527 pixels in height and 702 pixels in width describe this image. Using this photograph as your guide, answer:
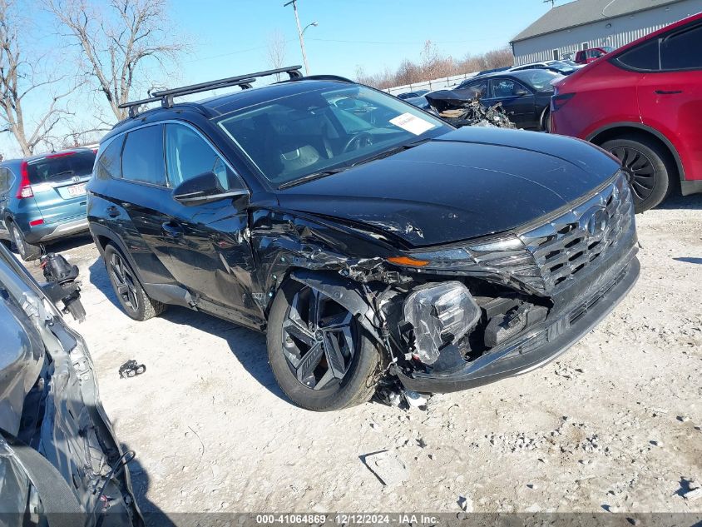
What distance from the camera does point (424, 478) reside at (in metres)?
2.64

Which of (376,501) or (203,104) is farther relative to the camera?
(203,104)

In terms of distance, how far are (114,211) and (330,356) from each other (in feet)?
9.35

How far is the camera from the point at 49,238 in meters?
9.26

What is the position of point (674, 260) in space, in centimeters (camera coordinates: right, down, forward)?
(253, -3, 443)

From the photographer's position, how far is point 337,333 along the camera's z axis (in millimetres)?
2998

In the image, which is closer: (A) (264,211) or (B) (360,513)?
(B) (360,513)

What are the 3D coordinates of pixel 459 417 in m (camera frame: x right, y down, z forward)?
(0.58, 0.82, 3.02)

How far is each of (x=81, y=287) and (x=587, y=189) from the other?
21.1 feet

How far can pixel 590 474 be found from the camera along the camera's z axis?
8.09 ft

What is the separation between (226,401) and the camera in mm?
3708

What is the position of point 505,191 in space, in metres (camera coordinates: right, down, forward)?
(0.73, -0.34, 2.68)

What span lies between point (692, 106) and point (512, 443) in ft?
12.4

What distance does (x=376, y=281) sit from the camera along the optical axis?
2680 mm

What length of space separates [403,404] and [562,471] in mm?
931

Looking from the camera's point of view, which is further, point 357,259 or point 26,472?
point 357,259

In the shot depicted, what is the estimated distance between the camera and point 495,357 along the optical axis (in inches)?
99.6

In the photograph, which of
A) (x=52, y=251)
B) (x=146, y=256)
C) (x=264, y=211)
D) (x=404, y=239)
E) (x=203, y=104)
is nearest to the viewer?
(x=404, y=239)

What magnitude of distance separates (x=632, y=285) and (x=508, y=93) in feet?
30.8

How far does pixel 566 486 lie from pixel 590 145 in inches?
80.8

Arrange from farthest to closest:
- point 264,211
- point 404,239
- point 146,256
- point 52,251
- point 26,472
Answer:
point 52,251
point 146,256
point 264,211
point 404,239
point 26,472

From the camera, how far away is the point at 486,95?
12.1m

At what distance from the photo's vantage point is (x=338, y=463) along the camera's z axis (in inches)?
114
